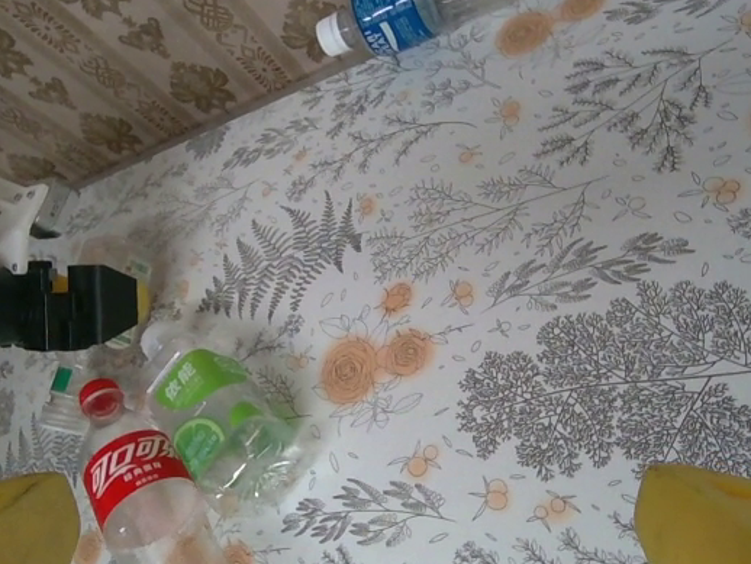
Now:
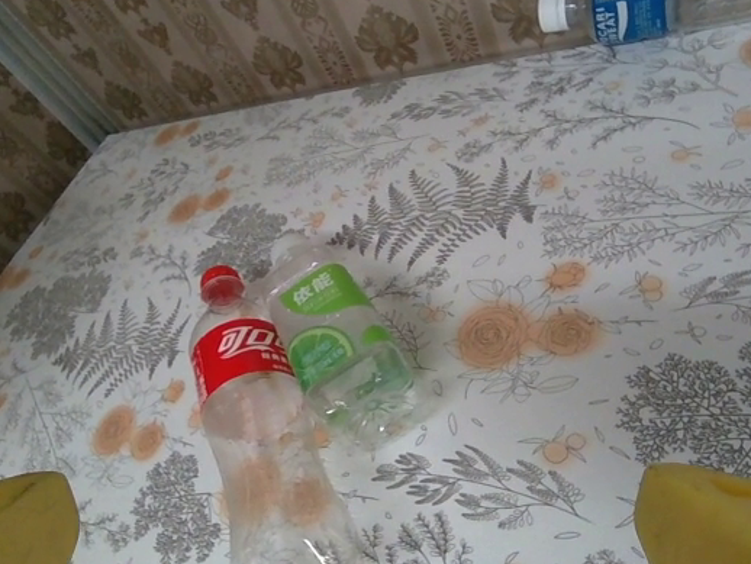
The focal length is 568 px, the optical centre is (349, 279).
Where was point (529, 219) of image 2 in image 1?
[358, 248]
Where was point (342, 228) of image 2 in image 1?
[206, 293]
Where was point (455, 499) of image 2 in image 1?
[349, 530]
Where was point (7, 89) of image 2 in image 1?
out of view
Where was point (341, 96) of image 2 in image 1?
[176, 152]
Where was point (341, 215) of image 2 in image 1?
[202, 279]
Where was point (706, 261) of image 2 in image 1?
[501, 258]
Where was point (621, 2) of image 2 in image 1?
[382, 23]
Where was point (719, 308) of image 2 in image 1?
[517, 300]
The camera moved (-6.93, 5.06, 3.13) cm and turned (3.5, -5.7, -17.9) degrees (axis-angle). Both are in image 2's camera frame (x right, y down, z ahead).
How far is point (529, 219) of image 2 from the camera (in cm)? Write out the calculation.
Match in image 1: (358, 248)
Lens distortion: small
Corrected for the turn = (358, 248) rotated by (-3.5, 5.7, 17.9) degrees = (418, 295)
Parallax in x = 418 - 529 = -111 px
Pixels from centre = 418 - 349 = 69 px
Depth = (focal length * move right - pixels from centre * move ahead) / parallax = (568 * (-6.93) - 69 * 3.13) / (-111) = (-3936.24 - 215.97) / (-111) = -4152.21 / (-111) = 37.4 cm
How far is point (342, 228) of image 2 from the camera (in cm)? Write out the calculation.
Match in image 1: (206, 293)
Lens distortion: small
Corrected for the turn = (206, 293) rotated by (-3.5, 5.7, 17.9) degrees = (261, 291)
Parallax in x = 261 - 342 = -81 px
Pixels from centre = 261 - 349 = -88 px
Depth = (focal length * move right - pixels from centre * move ahead) / parallax = (568 * (-6.93) - (-88) * 3.13) / (-81) = (-3936.24 - (-275.44)) / (-81) = -3660.8 / (-81) = 45.2 cm
